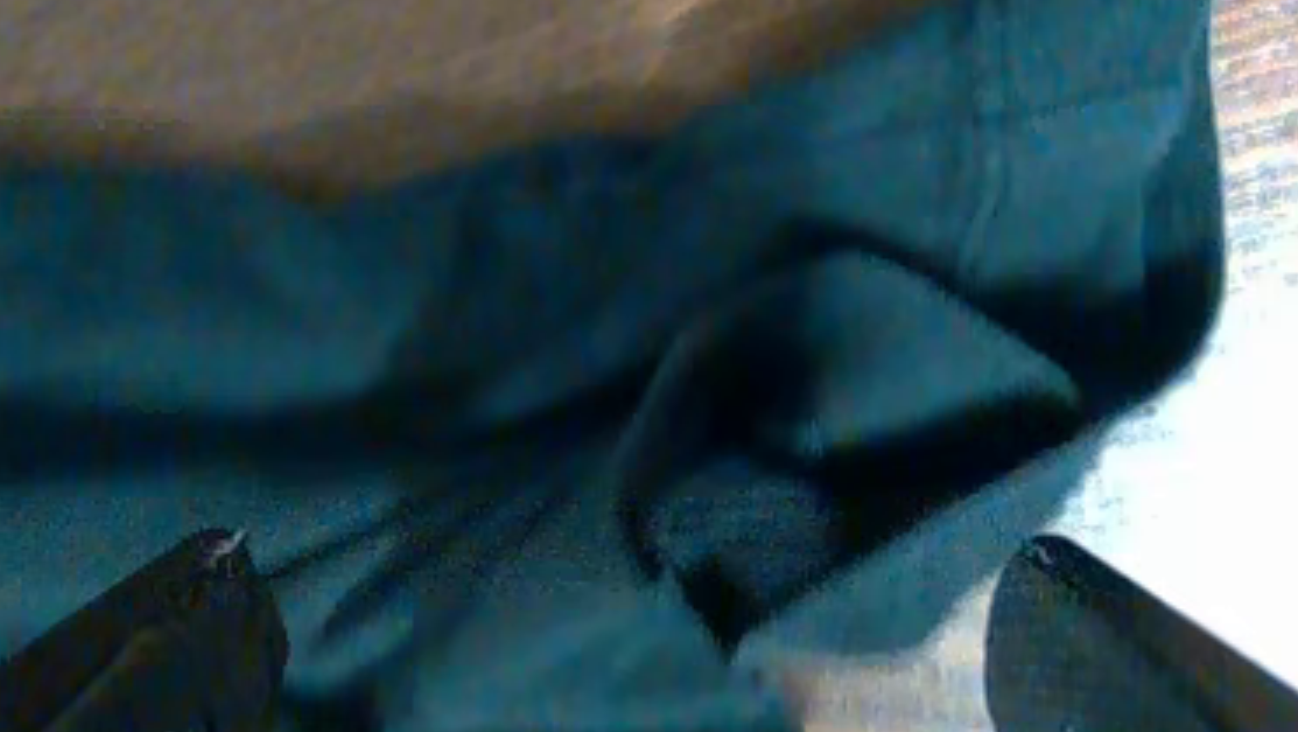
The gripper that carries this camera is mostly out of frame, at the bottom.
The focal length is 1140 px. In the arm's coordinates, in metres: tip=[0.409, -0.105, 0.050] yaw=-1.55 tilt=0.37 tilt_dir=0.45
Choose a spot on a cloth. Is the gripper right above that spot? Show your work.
Cloth: pixel (631, 411)
Spot straight below the gripper: (694, 515)
Offset right in the image ≈ -0.009 m
Offset up in the image ≈ 0.013 m
Image right, in the arm's axes = (cos(yaw), sin(yaw)) = (cos(-1.55), sin(-1.55)) = (0.021, -1.000)
Image up, in the arm's axes = (-sin(yaw), cos(yaw)) = (1.000, 0.021)
Move = offset right × image right + offset up × image up = -0.009 × (0.021, -1.000) + 0.013 × (1.000, 0.021) = (0.013, 0.009) m
Goal = tip + move = (0.409, -0.105) + (0.013, 0.009) = (0.422, -0.096) m
Distance to move = √(0.013² + 0.009²) = 0.016 m
Lined up (within 0.02 m)? 0.016 < 0.02, so yes
